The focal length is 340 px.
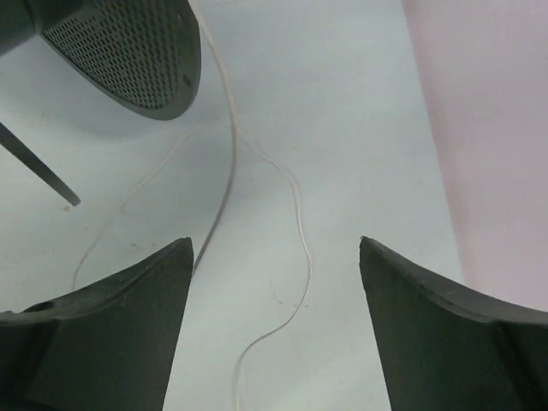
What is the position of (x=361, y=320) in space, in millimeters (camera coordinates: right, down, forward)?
(102, 138, 407)

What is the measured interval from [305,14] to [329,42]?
1.58 inches

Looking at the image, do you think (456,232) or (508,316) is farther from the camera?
(456,232)

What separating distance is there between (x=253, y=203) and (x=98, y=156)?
0.143m

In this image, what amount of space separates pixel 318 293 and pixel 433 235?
0.212 meters

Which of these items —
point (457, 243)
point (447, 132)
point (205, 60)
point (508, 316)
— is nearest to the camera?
point (508, 316)

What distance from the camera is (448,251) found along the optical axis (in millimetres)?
494

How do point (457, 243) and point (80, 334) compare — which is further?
point (457, 243)

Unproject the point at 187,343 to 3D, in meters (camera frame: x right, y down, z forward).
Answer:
(-0.082, 0.123, 0.301)

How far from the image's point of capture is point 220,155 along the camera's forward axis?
31.8cm

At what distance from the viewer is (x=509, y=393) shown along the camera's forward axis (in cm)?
5.9

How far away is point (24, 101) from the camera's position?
0.243 m

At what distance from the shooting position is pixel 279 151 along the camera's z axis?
0.351m

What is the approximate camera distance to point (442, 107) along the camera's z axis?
0.461 m

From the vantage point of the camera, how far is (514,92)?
38.7cm

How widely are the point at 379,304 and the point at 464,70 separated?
41.8 cm

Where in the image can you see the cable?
(300, 223)

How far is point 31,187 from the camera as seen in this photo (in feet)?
0.802
